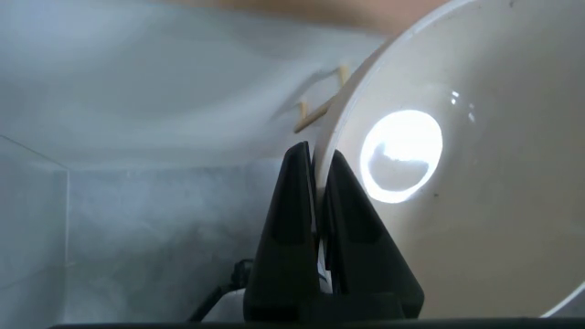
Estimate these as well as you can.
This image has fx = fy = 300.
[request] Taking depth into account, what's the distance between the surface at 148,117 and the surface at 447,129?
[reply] Best guess: 0.288 m.
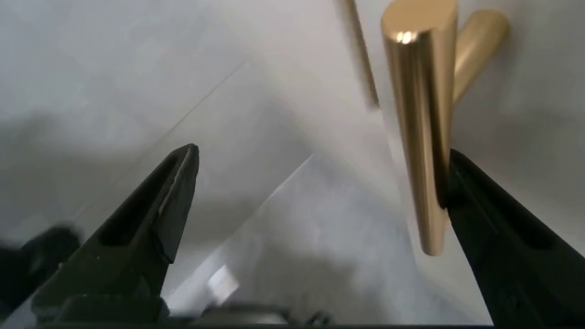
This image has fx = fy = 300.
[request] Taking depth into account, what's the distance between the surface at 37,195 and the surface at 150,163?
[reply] Best guess: 0.196 m.
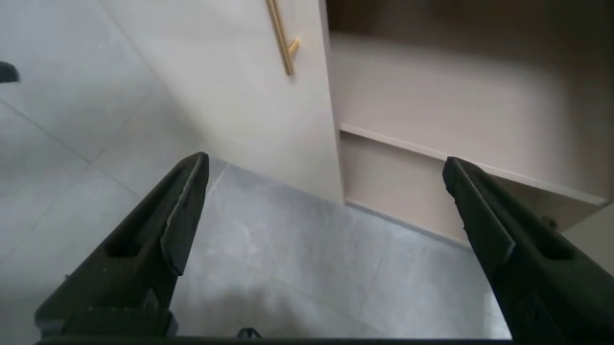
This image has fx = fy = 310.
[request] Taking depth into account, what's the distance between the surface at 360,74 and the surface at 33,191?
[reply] Best guess: 0.640 m.
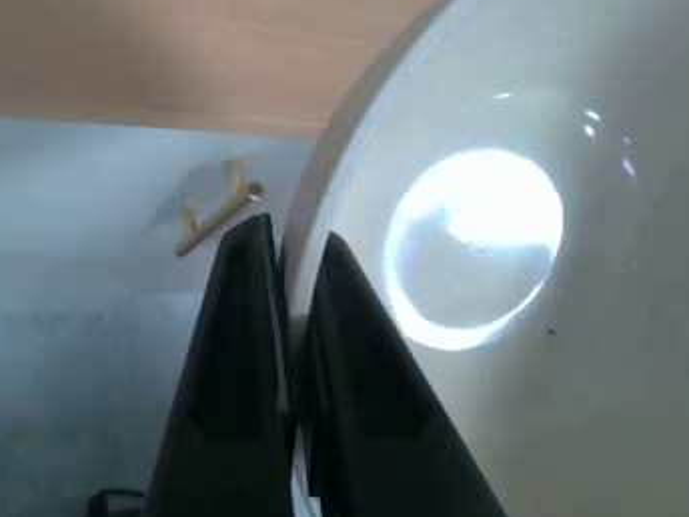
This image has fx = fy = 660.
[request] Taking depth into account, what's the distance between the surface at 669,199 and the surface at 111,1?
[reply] Best guess: 0.200 m.
